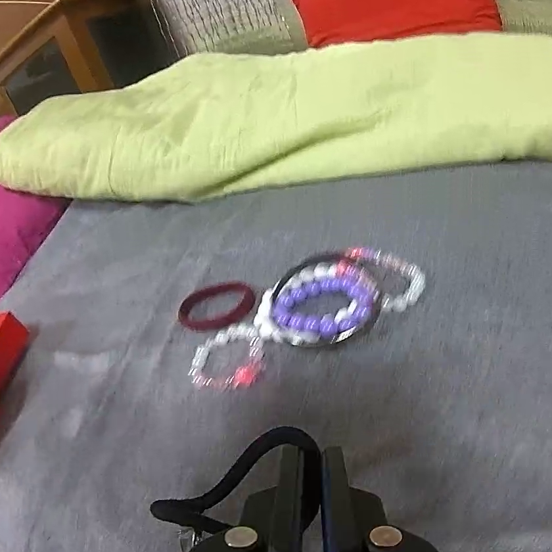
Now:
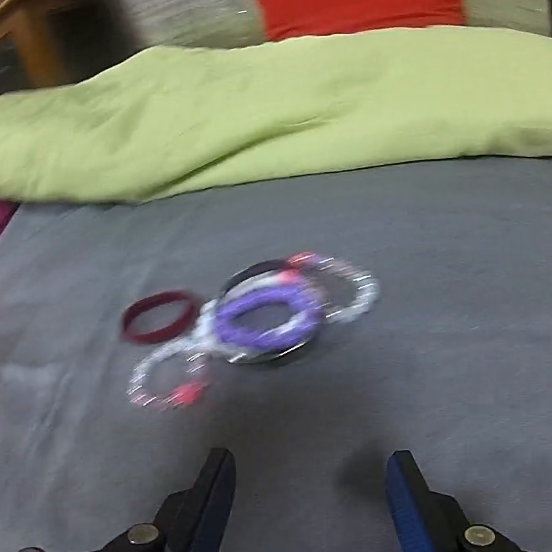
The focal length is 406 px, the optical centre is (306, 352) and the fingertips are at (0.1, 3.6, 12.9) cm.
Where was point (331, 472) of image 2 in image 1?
[383, 448]
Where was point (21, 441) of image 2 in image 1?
[75, 422]
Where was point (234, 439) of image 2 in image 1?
[291, 417]
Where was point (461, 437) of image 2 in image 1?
[505, 419]
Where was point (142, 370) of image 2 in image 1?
[200, 355]
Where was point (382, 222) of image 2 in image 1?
[429, 220]
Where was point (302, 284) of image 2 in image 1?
[356, 276]
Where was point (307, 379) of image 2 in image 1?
[361, 362]
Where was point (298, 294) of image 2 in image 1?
[352, 284]
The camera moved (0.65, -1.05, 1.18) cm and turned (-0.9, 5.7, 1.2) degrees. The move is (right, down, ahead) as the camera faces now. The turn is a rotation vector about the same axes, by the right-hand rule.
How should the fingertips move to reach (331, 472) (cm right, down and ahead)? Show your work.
Match in image 1: (383, 448)
Lens distortion: small
Without the rotation = (383, 448) rotated by (0.9, -5.7, -1.2) degrees = (343, 439)
Parallax in y = 439 - 472 = -33 px
Pixels from centre = 439 - 352 = 87 px
Depth = (focal length · move down - pixels from centre · move ahead) / parallax = (406 · (-1.05) - 87 · 1.18) / (-33) = (-426.3 - 102.66) / (-33) = -528.96 / (-33) = 16.0 cm
Right of the camera ≈ 1.0 cm
Down from the camera ≈ 4.9 cm
From the fingertips = (right, down, depth) - fingertips = (1.0, 4.9, 16.0) - (0.1, 3.6, 12.9) = (0.9, 1.3, 3.1) cm
Between the fingers? no
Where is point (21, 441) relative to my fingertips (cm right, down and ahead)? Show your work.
Match in image 1: (75, 422)
Lens distortion: too large to triangulate
Estimated depth ≈ 20.9 cm
Right of the camera ≈ -18.3 cm
Down from the camera ≈ 5.7 cm
From the fingertips = (right, down, depth) - fingertips = (-18.3, 5.7, 20.9) - (0.1, 3.6, 12.9) = (-18.4, 2.1, 8.0) cm
Between the fingers? no
